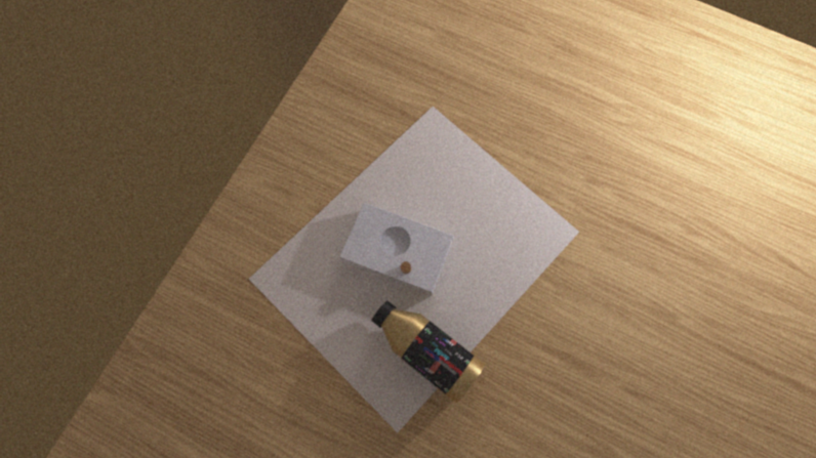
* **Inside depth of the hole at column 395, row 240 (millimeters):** 8mm
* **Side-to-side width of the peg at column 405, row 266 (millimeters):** 13mm
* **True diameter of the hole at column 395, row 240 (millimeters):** 37mm
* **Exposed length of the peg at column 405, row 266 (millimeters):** 12mm
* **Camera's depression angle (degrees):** 74°
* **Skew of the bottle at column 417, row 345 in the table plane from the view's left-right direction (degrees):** 39°
